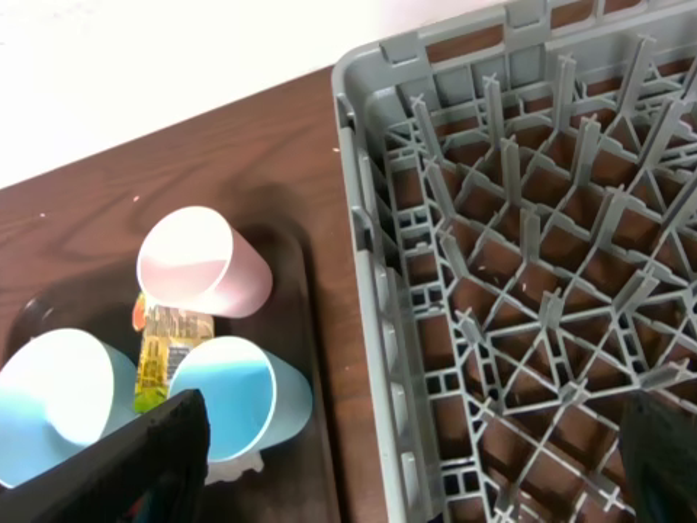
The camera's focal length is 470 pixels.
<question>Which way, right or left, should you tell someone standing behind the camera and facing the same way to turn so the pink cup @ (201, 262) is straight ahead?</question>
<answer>left</answer>
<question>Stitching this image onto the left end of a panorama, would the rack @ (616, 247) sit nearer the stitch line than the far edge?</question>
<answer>yes</answer>
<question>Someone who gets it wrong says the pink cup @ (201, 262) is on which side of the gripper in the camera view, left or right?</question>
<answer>right</answer>
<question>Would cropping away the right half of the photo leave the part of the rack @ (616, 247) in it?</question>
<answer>no</answer>
